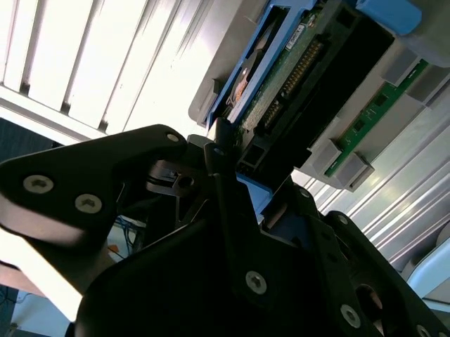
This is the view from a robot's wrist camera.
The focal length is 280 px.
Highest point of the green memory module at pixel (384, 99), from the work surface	29 mm.
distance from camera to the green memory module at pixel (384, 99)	258 mm.
